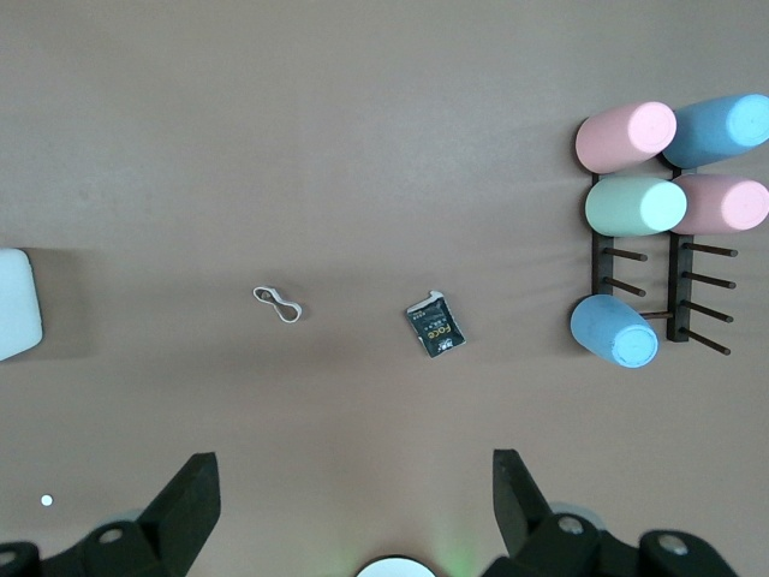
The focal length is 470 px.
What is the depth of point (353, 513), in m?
0.721
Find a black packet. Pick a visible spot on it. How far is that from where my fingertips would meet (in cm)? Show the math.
Where the fingertips would meet: pixel (356, 459), depth ≈ 16.4 cm
Black packet: pixel (435, 328), depth ≈ 64.7 cm
Forward = object depth - fingertip depth = 64.7 - 16.4 = 48.3 cm
Right of the fingertips ≈ 7.7 cm
Down from the fingertips ≈ -0.6 cm
Distance = sqrt(forward^2 + right^2 + down^2) = sqrt(48.3^2 + 7.7^2 + (-0.6)^2) = 48.9 cm
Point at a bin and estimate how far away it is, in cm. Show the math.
Position in the image: (18, 304)
Opposite edges: (21, 250), (21, 352)
Size in the image = 352 - 250 = 102 px
True size ≈ 13.7 cm
Distance = focal length * true size / size in the image = 470 * 13.7 / 102 = 63.1 cm
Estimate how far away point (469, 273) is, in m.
0.642
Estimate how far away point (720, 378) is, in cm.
66.8
